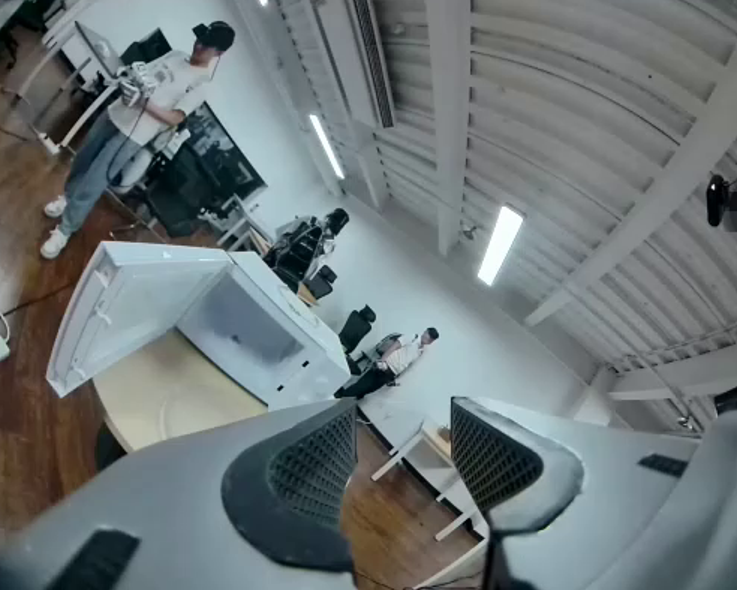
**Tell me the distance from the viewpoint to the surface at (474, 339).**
9.8 feet

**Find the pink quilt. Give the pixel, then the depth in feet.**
no pink quilt in view

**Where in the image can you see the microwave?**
(249, 325)

